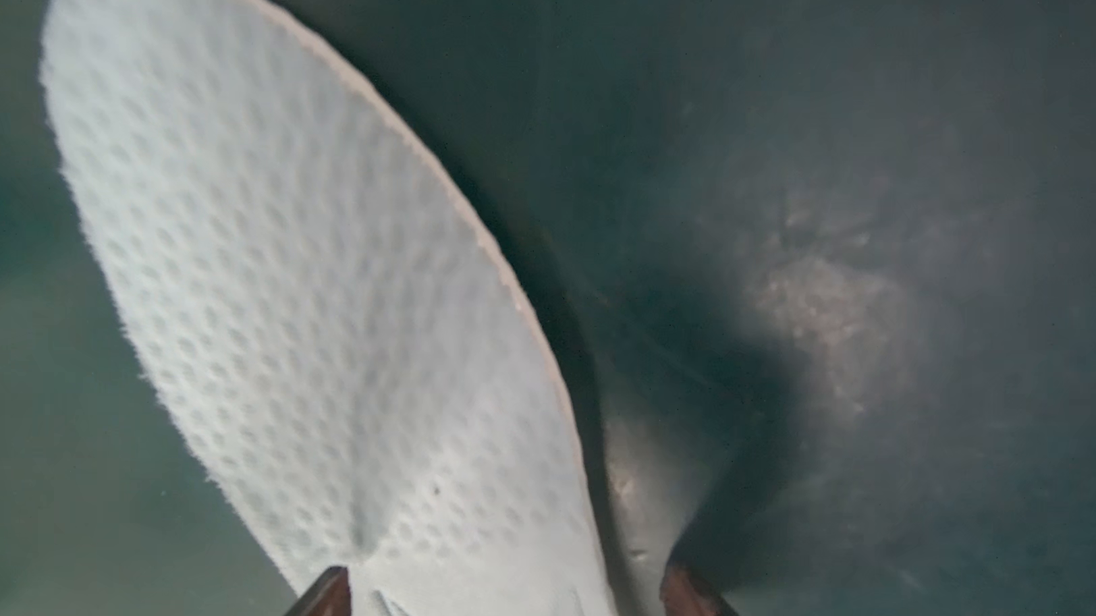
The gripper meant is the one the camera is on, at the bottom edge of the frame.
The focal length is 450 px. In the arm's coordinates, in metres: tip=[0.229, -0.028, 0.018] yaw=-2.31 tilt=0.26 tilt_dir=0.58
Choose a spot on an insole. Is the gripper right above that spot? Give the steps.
Insole: at (335, 334)
Going straight down, the gripper lands at: (497, 584)
Offset right in the image ≈ -0.034 m
Offset up in the image ≈ 0.049 m
Image right, in the arm's axes = (cos(yaw), sin(yaw)) = (cos(-2.31), sin(-2.31)) = (-0.674, -0.739)
Image up, in the arm's axes = (-sin(yaw), cos(yaw)) = (0.739, -0.674)
Move = offset right * image right + offset up * image up = -0.034 * (-0.674, -0.739) + 0.049 * (0.739, -0.674) = (0.059, -0.008) m
Target = tip + move = (0.229, -0.028) + (0.059, -0.008) = (0.288, -0.036) m
Length of the move = sqrt(0.059^2 + (-0.008)^2) = 0.060 m
Lined up (within 0.02 m)? 0.060 >= 0.02, so no
